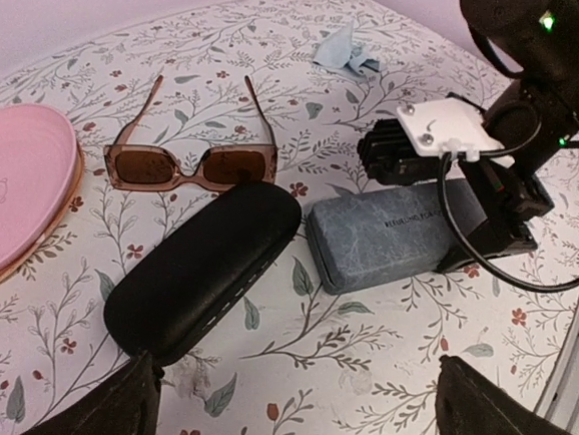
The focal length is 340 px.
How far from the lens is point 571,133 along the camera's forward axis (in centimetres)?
15.9

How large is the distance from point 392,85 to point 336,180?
0.21 metres

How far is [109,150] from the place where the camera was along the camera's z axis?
9.63 inches

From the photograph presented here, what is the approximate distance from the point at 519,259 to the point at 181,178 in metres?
0.32

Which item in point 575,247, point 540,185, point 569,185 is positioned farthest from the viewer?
point 569,185

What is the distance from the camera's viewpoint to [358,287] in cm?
23.4

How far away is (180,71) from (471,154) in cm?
35.3

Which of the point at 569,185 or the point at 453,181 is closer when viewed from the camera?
the point at 453,181

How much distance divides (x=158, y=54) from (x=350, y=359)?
1.420 ft

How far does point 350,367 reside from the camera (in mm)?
210

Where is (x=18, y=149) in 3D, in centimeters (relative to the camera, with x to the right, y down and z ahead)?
(-26.4, -6.3, 25.6)

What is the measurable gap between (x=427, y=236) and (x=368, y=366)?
103 mm

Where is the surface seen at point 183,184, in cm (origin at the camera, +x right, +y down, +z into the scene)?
(-9.0, -2.7, 28.2)

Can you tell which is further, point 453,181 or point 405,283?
point 453,181

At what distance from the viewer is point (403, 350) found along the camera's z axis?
0.22 metres

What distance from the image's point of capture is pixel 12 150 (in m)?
0.26

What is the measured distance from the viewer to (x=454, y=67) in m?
0.51

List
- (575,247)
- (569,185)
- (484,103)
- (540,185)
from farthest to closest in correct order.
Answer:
(484,103)
(569,185)
(575,247)
(540,185)

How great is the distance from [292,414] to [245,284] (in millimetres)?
89

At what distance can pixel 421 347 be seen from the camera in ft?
0.73

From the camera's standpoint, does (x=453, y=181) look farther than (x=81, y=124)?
No

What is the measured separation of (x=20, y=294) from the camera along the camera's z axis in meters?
0.20

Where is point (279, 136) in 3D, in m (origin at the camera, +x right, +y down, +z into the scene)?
(-0.010, -0.080, 0.333)
